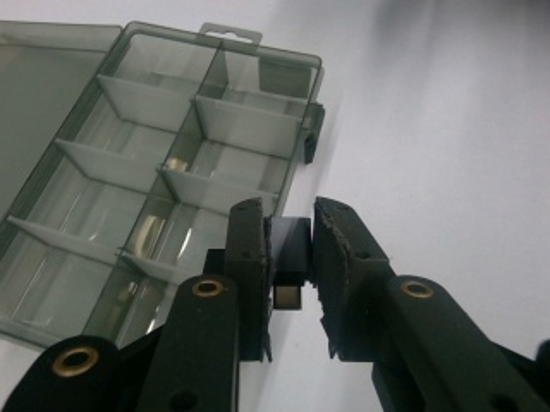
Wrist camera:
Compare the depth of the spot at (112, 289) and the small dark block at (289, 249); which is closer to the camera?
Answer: the small dark block at (289, 249)
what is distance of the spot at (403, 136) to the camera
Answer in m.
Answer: approx. 0.25 m
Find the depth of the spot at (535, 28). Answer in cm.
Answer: approx. 30 cm
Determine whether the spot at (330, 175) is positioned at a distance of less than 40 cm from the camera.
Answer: yes
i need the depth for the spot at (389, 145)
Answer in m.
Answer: approx. 0.25 m
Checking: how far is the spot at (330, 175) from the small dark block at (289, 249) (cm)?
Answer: approx. 16 cm
